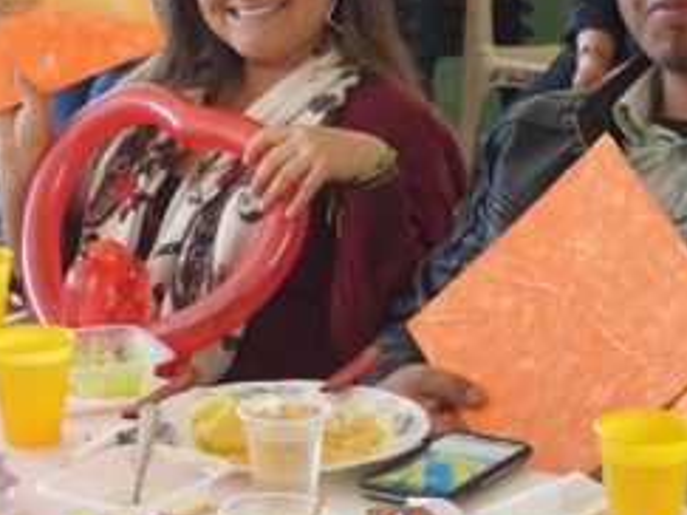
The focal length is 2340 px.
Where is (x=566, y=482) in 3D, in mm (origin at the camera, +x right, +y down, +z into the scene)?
(197, 199, 2104)

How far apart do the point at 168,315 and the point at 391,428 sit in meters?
0.50

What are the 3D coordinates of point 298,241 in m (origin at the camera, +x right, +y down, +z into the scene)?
(-0.05, -0.02, 2.64)

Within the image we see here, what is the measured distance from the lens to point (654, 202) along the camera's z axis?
2248 mm

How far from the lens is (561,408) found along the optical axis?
2263 mm

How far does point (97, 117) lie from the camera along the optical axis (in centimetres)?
281

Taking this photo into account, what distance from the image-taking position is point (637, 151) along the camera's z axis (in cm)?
252

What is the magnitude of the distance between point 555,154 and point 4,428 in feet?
2.22

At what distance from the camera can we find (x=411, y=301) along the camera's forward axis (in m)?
2.71

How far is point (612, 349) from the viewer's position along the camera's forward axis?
2235 mm

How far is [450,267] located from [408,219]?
161 millimetres

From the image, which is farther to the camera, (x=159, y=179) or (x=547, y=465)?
(x=159, y=179)

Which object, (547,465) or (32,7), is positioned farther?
(32,7)

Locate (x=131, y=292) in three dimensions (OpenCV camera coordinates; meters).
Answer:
(-0.24, 0.04, 2.63)

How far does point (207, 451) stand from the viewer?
2228mm

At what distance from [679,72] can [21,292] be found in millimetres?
846

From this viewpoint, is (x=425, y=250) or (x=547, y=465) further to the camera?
(x=425, y=250)

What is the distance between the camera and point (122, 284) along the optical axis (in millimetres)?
2630

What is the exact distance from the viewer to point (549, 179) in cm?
256

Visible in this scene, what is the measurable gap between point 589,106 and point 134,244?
622 millimetres

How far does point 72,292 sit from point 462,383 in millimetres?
531
